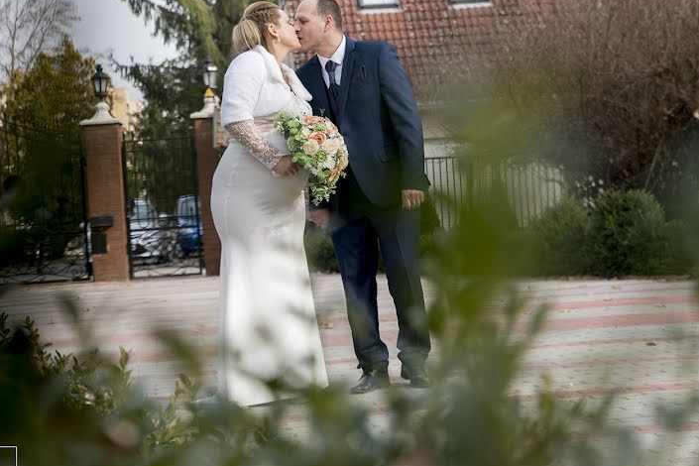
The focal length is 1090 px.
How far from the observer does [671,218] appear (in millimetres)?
1039

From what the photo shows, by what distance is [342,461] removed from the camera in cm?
73

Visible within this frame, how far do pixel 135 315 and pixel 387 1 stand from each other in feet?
74.4

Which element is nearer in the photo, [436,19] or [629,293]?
[629,293]

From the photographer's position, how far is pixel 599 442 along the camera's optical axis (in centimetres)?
79

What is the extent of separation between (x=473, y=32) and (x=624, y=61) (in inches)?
248

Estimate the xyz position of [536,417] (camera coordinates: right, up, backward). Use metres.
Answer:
(0.14, -0.14, -0.80)

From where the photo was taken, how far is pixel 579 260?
41.1ft

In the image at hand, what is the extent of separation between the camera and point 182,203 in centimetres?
1758

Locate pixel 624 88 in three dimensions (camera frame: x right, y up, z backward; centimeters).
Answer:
(378, 199, -1506)

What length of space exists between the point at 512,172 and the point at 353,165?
469 centimetres

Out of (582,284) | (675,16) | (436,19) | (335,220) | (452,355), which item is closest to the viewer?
(452,355)

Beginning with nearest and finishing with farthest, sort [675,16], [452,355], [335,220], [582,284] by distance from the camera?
[452,355], [335,220], [582,284], [675,16]

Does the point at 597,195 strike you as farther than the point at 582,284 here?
Yes

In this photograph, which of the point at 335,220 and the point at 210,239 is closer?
the point at 335,220

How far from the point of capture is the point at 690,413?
805mm

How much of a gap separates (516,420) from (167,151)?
668 inches

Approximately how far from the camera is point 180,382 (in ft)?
2.91

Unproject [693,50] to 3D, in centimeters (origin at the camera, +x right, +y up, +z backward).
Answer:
(464, 247, -1477)

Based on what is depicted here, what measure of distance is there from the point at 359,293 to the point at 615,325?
4.50 meters

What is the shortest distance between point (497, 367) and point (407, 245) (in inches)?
188

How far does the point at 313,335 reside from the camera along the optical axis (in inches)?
38.3

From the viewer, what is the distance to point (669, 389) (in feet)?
3.41
